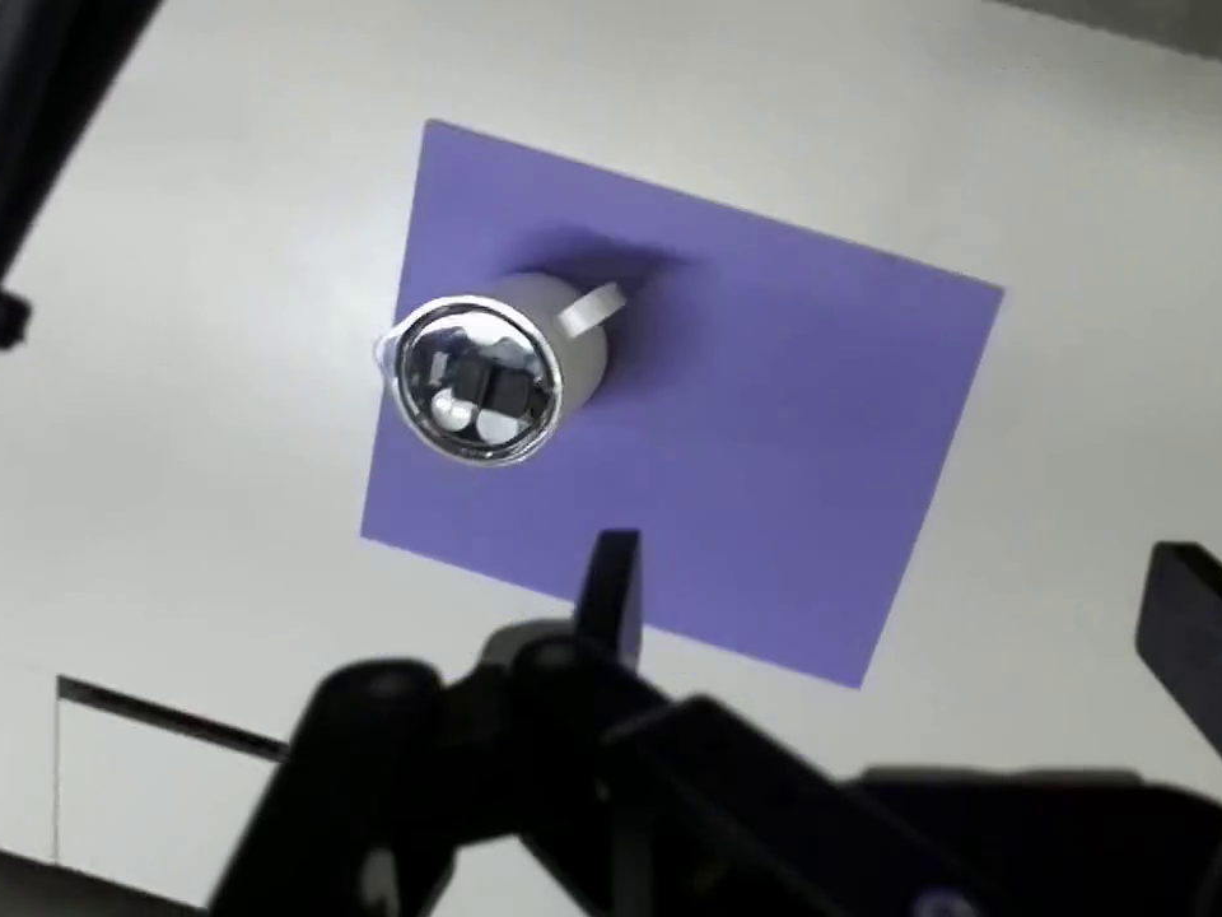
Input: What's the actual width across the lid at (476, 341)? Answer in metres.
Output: Looks like 0.086 m.
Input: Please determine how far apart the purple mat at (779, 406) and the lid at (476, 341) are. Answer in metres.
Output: Around 0.177 m, point to point.
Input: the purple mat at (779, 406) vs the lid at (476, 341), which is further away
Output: Farther: the purple mat
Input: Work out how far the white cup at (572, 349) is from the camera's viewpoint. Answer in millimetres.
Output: Around 464 mm.
